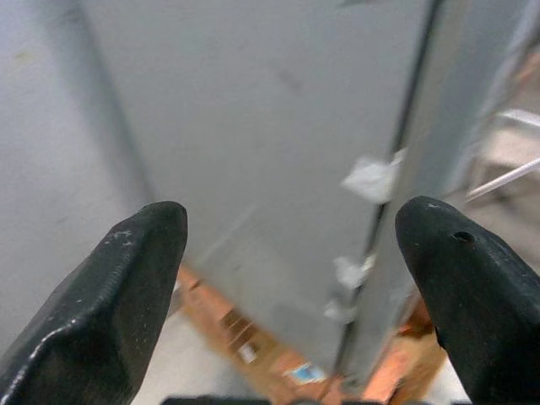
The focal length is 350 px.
### The spot at (x=490, y=278) and the spot at (x=477, y=80): which one is nearer to the camera?
[1] the spot at (x=477, y=80)
[2] the spot at (x=490, y=278)
2

### The spot at (x=210, y=331) and the spot at (x=180, y=235): which one is nearer to the camera?
[1] the spot at (x=180, y=235)
[2] the spot at (x=210, y=331)
1

### The spot at (x=288, y=369) and the spot at (x=129, y=389): which one is nearer to the camera?
[1] the spot at (x=129, y=389)
[2] the spot at (x=288, y=369)
1

### If I drew a straight line from the spot at (x=490, y=278) to the spot at (x=275, y=376), how long would it be?
[1] 89.6 centimetres
[2] 128.2 centimetres
[3] 62.7 centimetres
[4] 183.4 centimetres
3

### What depth would a depth sensor at the camera report for the spot at (x=275, y=376)?
[1] 61.4 centimetres
[2] 93.8 centimetres
1

### What's the straight distance from the spot at (x=129, y=389) over to the spot at (x=288, y=369)?
[1] 89.7 centimetres
[2] 58.6 centimetres
2

